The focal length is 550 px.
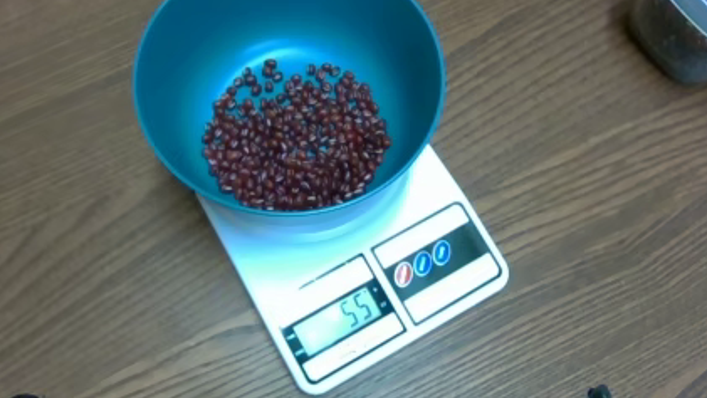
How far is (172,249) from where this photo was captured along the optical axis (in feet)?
1.174

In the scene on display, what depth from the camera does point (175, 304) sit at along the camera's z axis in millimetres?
344

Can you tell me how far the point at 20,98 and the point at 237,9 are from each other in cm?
18.9

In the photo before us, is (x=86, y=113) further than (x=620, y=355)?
Yes

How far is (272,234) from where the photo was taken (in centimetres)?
33.9

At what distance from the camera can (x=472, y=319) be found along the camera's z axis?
35.5cm

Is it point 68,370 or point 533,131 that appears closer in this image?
point 68,370

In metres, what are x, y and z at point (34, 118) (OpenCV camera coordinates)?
(-0.234, -0.059, 0.389)

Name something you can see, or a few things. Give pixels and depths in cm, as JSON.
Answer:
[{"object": "display", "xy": [336, 316], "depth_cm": 33.1}]

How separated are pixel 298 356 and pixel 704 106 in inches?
13.95

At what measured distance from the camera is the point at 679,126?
420mm

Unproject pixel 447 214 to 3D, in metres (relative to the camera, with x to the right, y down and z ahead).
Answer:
(0.060, 0.010, 0.358)

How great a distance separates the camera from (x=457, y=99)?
41.7 cm

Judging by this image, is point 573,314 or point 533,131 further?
point 533,131

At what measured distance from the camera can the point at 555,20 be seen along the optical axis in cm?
45.1

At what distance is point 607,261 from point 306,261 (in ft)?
0.669

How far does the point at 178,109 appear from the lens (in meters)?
0.325

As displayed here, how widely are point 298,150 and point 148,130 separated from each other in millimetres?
95
